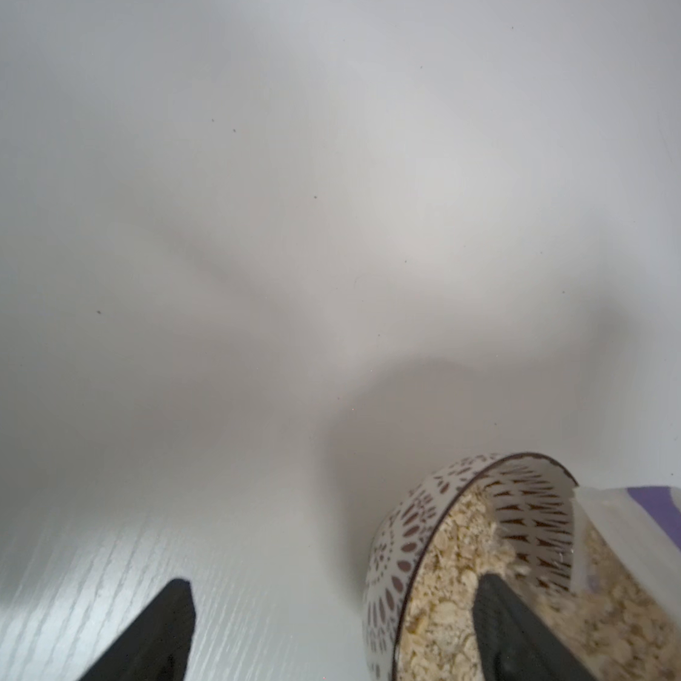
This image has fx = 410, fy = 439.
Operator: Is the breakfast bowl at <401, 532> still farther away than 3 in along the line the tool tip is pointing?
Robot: No.
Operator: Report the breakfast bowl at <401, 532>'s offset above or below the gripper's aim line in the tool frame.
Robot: Down by 0.9 in.
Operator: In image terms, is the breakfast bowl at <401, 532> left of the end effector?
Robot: No.
